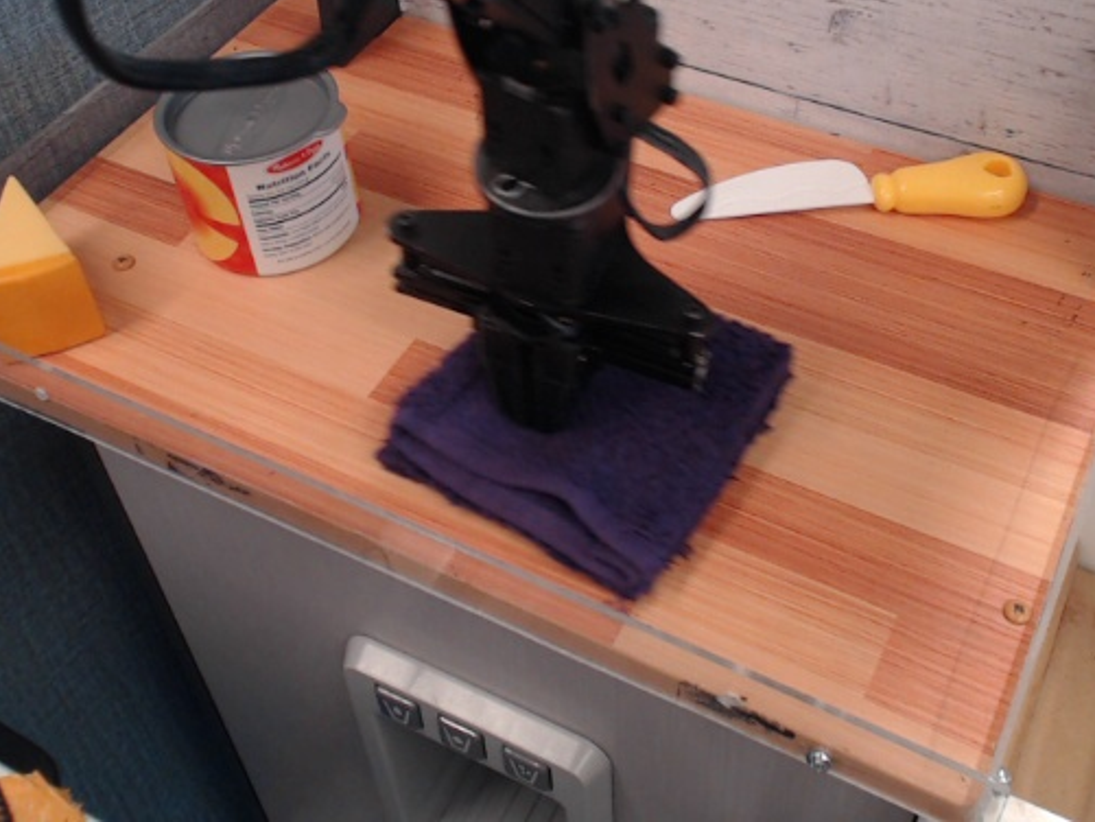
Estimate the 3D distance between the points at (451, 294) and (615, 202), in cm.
6.2
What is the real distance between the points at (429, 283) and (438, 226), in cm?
2.0
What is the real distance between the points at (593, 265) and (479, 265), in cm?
3.6
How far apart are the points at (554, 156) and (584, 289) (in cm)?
5.4
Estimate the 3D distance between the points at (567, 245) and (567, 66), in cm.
5.5
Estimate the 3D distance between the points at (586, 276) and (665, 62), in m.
0.07
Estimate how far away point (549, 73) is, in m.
0.33
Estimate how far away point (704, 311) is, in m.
0.39
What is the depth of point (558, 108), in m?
0.33
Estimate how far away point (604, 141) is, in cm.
34.3
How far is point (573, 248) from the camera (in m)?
0.37
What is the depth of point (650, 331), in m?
0.40
